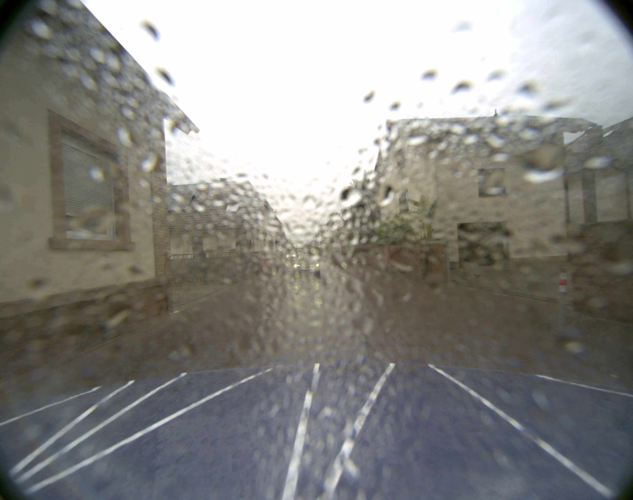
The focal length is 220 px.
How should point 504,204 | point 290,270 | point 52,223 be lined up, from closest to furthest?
point 52,223 → point 504,204 → point 290,270

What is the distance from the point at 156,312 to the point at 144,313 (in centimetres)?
35

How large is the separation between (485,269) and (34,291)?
14.2 metres

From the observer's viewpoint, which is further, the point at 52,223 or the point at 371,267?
the point at 371,267

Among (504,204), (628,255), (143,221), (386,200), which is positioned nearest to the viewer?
(628,255)

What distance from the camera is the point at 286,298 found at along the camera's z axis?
8.06 meters

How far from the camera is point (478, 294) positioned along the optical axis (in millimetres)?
7119

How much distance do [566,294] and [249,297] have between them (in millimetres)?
8197

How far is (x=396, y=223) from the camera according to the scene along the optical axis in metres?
13.3

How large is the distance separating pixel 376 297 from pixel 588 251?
4872 mm

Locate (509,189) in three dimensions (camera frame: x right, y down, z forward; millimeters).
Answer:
(9083, -2976, 10533)

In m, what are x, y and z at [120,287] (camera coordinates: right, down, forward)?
(-3.86, 0.69, 4.35)

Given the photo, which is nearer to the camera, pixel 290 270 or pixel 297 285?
pixel 297 285

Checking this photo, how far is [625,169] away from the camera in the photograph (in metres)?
13.8

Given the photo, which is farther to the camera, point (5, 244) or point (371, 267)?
point (371, 267)

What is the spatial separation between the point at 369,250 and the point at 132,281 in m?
15.3

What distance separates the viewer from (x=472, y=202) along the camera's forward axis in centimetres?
1043

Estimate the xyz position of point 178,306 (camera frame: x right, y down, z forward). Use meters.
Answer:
(-4.63, 1.78, 7.40)

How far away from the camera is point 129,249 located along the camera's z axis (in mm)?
4655

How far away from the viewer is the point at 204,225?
16932 mm

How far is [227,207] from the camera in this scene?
18.7 meters

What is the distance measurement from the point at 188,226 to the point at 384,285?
1579cm

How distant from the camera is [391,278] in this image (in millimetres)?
11290
